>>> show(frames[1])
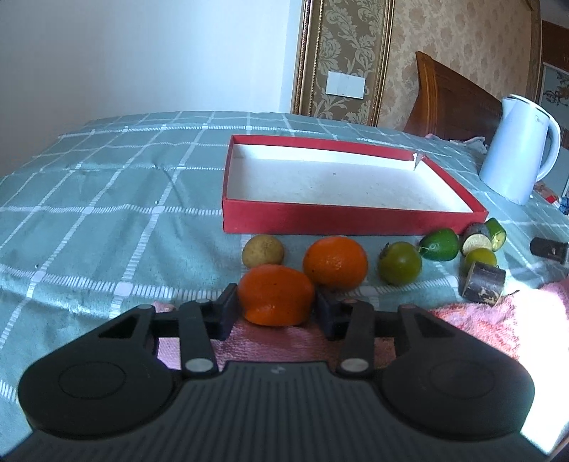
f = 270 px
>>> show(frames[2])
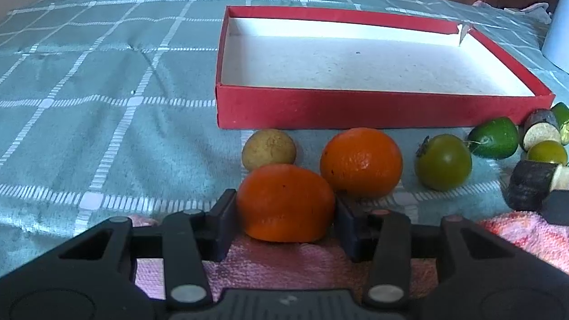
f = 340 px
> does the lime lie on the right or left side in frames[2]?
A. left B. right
B
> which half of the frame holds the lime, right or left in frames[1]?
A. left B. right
B
